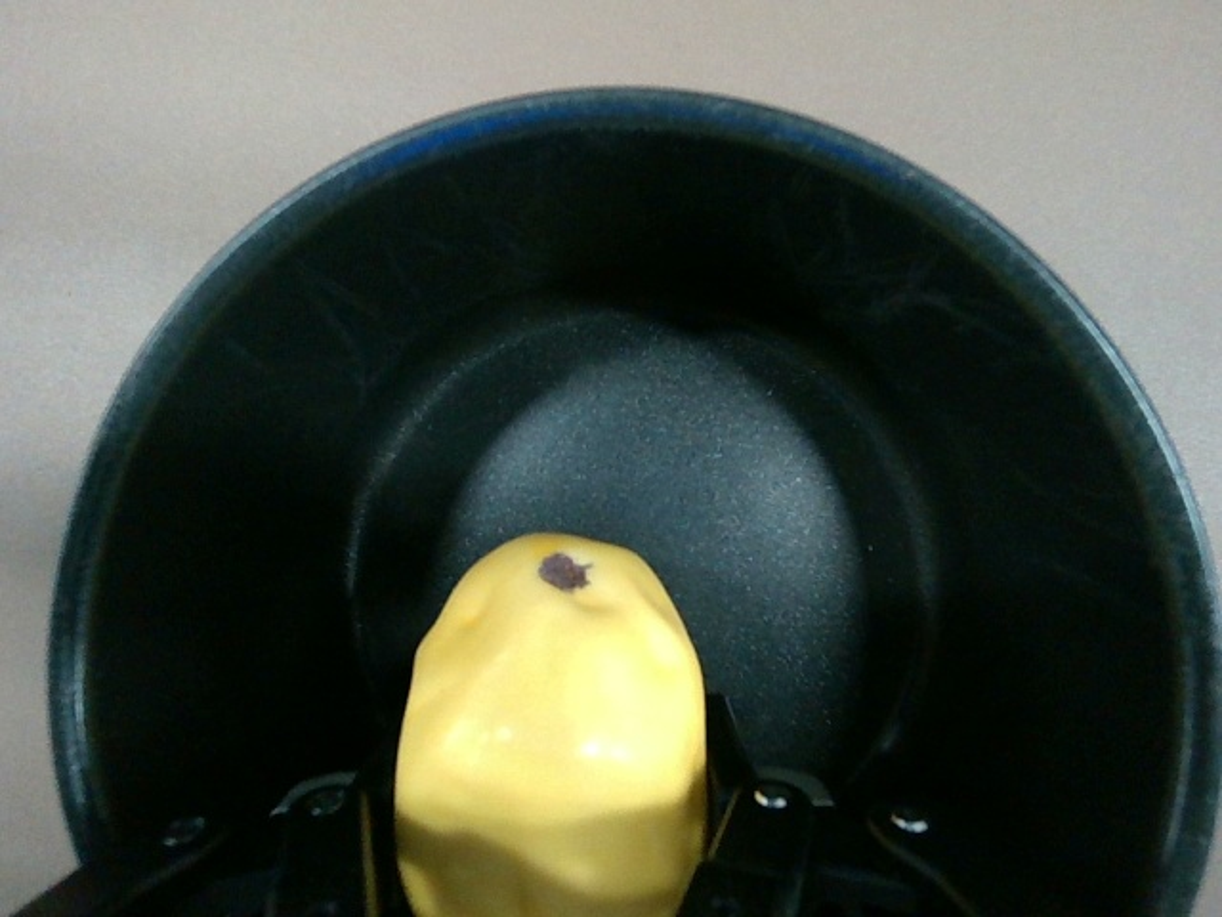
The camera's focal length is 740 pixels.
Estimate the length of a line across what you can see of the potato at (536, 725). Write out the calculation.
Real size ≈ 4.8 cm
Endpoints: (401, 725), (705, 725)
Apparent size = 705 - 401 = 304 px
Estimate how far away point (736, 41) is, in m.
0.192
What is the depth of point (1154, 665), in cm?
10.6
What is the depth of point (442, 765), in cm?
10.8
